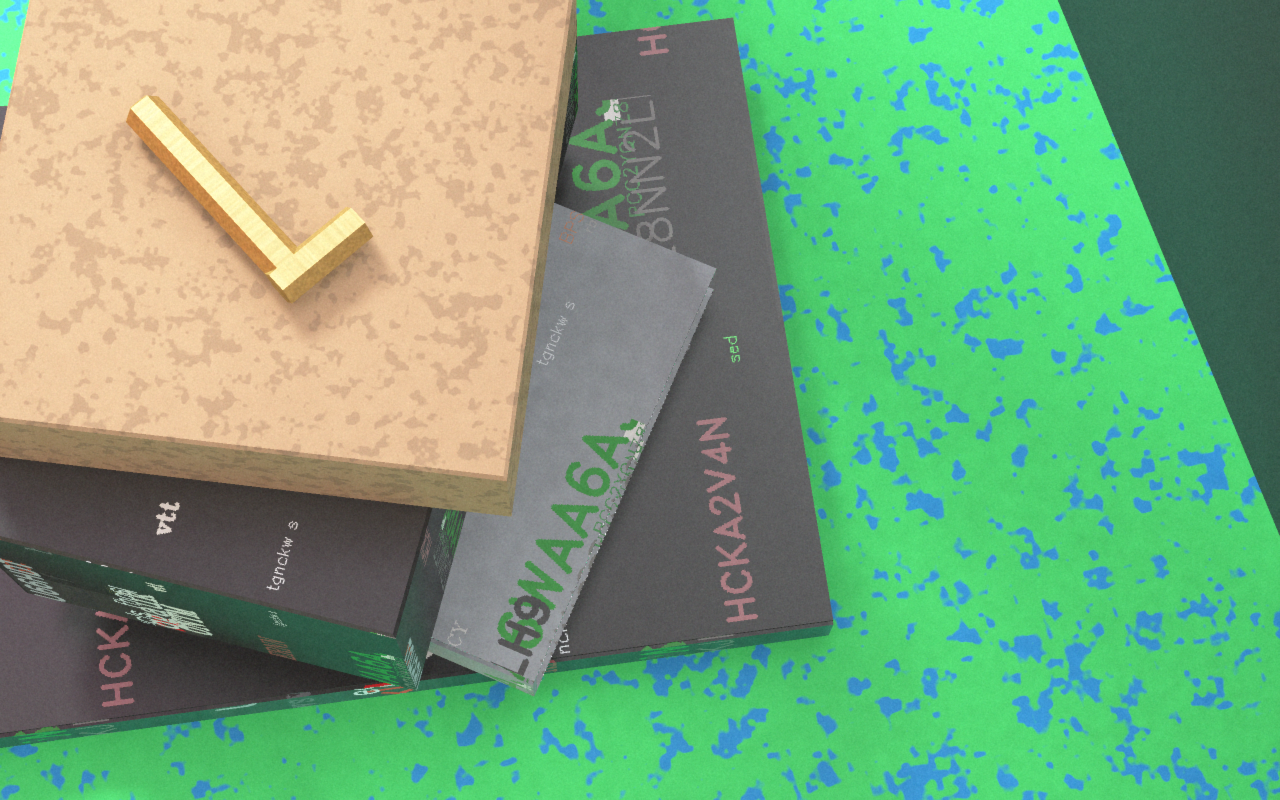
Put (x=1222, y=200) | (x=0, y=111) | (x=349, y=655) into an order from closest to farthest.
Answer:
(x=349, y=655), (x=1222, y=200), (x=0, y=111)

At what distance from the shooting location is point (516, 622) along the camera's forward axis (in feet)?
1.959

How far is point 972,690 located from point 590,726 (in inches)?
3.91

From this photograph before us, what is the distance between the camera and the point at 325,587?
0.530 meters

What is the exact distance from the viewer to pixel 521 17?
53.4 centimetres

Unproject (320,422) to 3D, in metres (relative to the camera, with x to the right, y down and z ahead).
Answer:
(-0.067, 0.005, 0.507)

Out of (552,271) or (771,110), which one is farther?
(771,110)

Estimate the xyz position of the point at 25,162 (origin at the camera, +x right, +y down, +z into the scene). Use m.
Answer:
(-0.133, -0.051, 0.523)

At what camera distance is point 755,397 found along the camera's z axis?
63.3cm

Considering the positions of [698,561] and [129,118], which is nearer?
[129,118]

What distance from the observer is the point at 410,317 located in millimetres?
514

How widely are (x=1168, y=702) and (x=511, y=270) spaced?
22.4cm

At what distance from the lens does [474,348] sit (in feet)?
1.681

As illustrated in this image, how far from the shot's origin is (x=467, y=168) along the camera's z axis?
0.524m

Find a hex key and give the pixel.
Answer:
[242,209]

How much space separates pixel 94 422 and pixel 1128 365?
0.940ft

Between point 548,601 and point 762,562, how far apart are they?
2.31 inches

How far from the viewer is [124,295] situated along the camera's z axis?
0.514 meters
